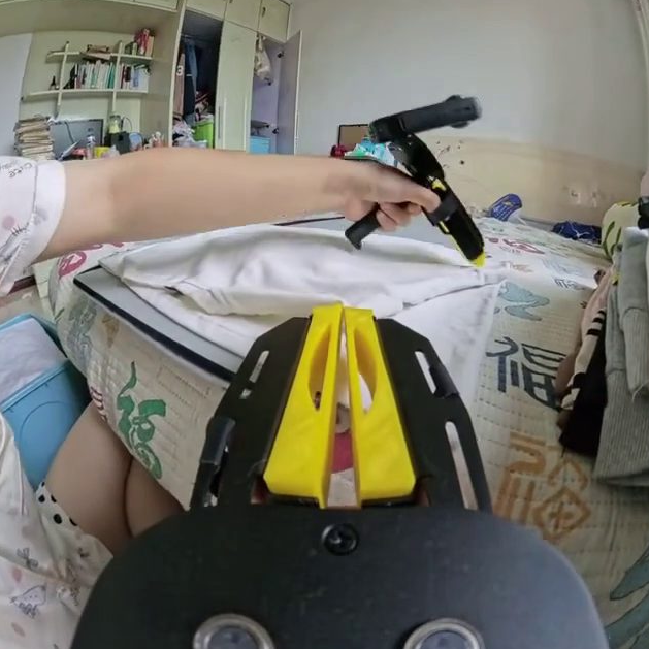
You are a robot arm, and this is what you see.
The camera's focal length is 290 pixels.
> Which of the two, the spot at pixel (509, 83) or the spot at pixel (546, 439), is further from the camera?
the spot at pixel (509, 83)
> Which of the two, the spot at pixel (531, 80) or the spot at pixel (265, 62), is further from the camera?
the spot at pixel (265, 62)
> Which of the two, the spot at pixel (251, 106) or the spot at pixel (592, 360), is further from the camera?
the spot at pixel (251, 106)
